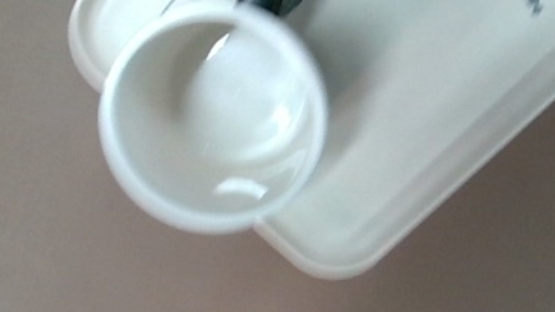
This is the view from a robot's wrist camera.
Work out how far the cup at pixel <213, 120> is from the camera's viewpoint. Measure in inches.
It's roughly 12.8 inches from the lens.
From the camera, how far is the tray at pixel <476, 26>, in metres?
The depth is 0.315 metres.
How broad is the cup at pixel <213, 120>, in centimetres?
About 10.8 centimetres.
